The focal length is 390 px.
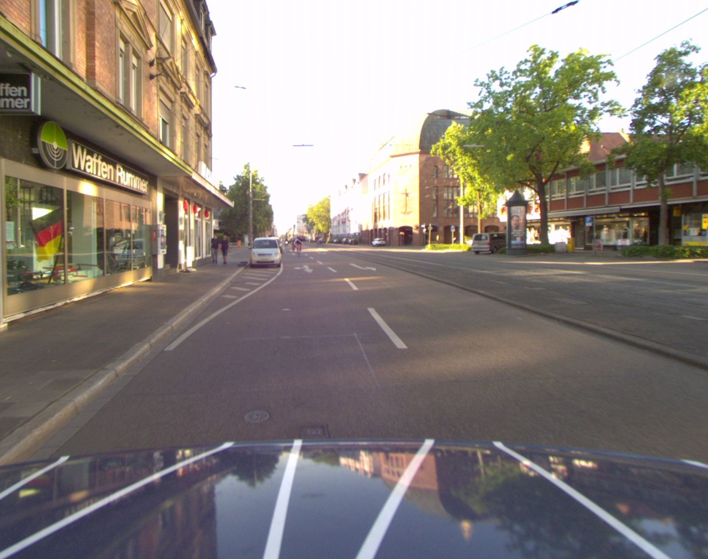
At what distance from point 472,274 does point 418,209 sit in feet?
177

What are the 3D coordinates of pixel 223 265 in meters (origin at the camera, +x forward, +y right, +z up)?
(21.90, -7.76, 0.84)

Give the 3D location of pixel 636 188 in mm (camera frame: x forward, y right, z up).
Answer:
(34219, 22068, 7426)

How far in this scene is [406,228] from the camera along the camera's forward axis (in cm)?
7604

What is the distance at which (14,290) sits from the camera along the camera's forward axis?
640 cm

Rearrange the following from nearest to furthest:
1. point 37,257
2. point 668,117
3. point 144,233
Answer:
point 37,257 < point 144,233 < point 668,117

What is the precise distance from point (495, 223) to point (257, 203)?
140 feet

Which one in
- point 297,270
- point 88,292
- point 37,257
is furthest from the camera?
point 297,270

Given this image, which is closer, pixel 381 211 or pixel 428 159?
pixel 428 159

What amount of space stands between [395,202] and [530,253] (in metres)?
38.6

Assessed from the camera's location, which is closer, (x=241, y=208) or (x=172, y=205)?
(x=172, y=205)

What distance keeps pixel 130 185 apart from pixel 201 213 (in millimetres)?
11000

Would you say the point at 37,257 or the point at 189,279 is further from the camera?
the point at 189,279

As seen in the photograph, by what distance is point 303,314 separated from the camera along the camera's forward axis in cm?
829

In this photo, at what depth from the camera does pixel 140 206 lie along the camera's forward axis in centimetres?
1113

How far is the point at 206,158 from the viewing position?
22.8m

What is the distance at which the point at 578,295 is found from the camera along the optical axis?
10.5 meters

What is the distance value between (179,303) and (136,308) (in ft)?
3.68

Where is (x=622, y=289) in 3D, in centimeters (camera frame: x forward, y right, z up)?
(1136, 684, -18)

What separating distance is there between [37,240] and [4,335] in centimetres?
270

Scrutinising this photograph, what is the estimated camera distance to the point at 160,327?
22.1 feet

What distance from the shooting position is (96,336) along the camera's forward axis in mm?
5911

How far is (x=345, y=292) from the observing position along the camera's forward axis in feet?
37.5
